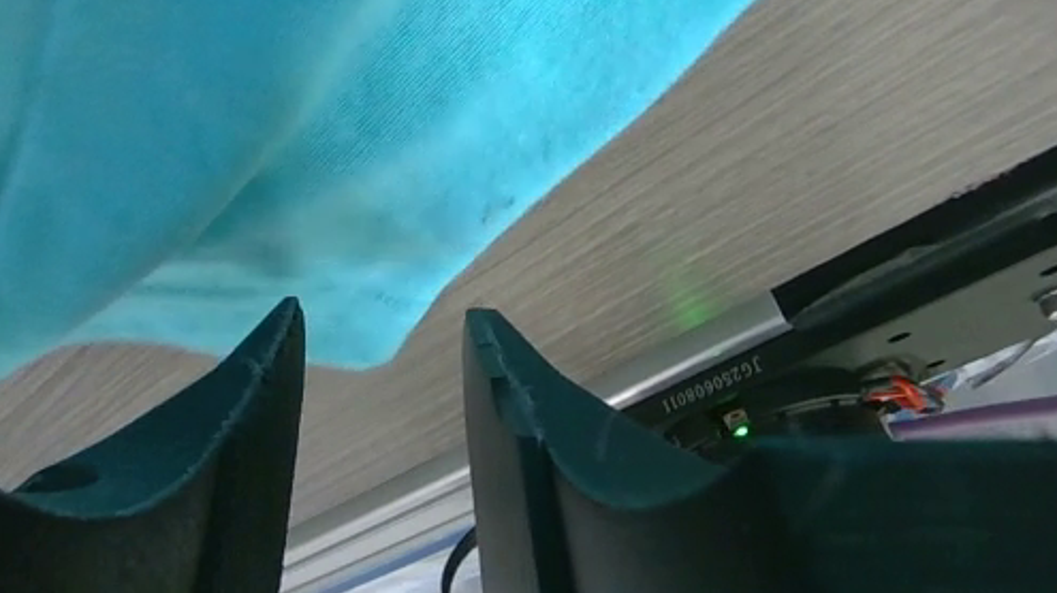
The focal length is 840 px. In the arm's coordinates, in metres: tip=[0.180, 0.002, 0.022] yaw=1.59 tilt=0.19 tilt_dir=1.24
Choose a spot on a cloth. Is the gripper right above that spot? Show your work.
Cloth: pixel (152, 18)
Where the gripper would land: (377, 257)
Offset right in the image ≈ -0.028 m
Offset up in the image ≈ 0.060 m
Image right, in the arm's axes = (cos(yaw), sin(yaw)) = (cos(1.59), sin(1.59)) = (-0.019, 1.000)
Image up, in the arm's axes = (-sin(yaw), cos(yaw)) = (-1.000, -0.019)
Move = offset right · image right + offset up · image up = -0.028 · (-0.019, 1.000) + 0.060 · (-1.000, -0.019) = (-0.059, -0.029) m
Goal = tip + move = (0.180, 0.002) + (-0.059, -0.029) = (0.121, -0.027) m
Length of the move = √((-0.059)² + (-0.029)²) = 0.066 m
Lined up (within 0.02 m)? 0.066 ≥ 0.02, so no
